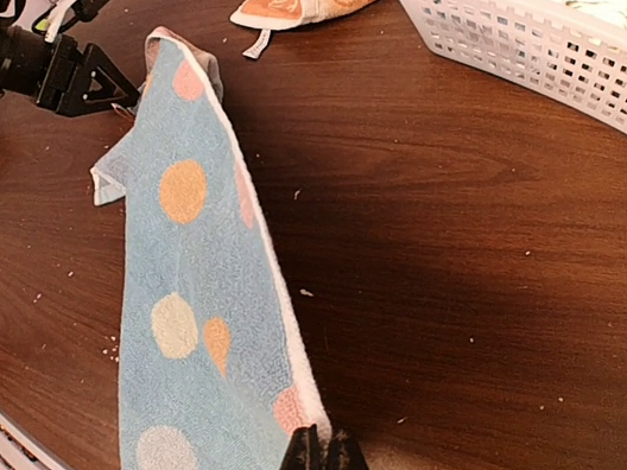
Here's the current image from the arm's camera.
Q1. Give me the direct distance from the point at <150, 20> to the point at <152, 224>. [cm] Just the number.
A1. 32.6

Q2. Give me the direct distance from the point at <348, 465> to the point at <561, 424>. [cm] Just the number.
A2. 16.8

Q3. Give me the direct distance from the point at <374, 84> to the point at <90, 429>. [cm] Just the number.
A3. 34.2

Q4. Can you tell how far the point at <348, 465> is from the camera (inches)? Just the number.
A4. 2.9

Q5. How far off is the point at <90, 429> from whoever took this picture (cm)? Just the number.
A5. 25.2

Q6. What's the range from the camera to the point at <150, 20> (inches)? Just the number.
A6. 17.2

